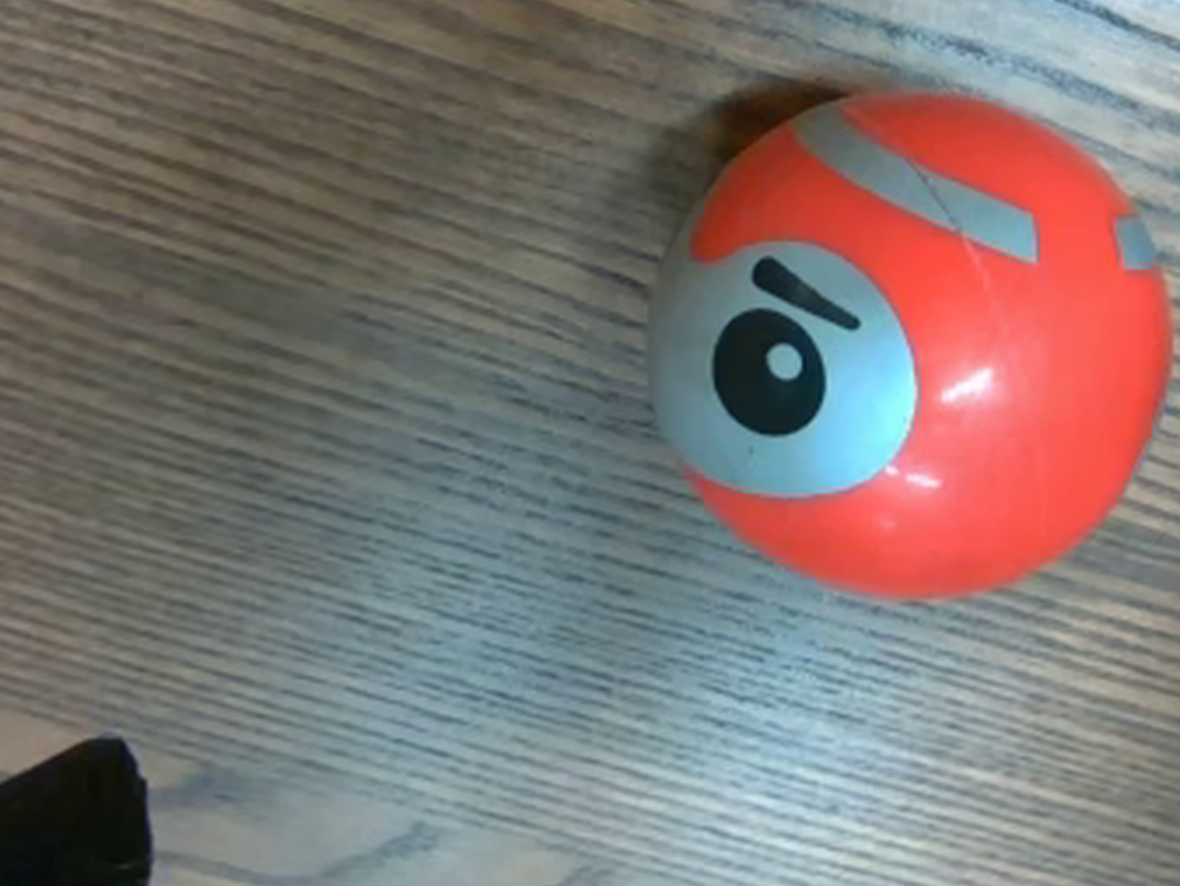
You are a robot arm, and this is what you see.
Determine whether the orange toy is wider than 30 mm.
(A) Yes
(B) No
A
